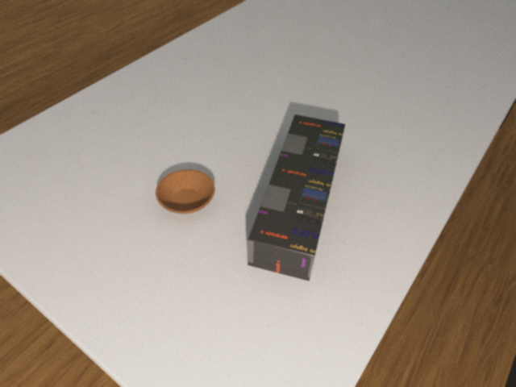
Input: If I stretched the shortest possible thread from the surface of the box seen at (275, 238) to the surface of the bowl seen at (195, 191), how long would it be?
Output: 0.073 metres
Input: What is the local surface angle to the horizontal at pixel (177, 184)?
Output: 44 deg
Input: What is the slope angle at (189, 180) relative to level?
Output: 46 deg
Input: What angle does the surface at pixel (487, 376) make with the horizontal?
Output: 0 deg
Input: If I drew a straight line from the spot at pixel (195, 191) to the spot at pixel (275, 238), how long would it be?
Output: 0.171 metres
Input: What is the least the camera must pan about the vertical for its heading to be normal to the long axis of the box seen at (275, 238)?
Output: 74 deg
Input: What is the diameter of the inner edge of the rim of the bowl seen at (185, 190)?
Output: 0.076 metres
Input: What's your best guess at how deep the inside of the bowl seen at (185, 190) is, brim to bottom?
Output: 0.020 metres
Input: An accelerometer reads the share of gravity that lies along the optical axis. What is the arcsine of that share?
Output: 48 deg
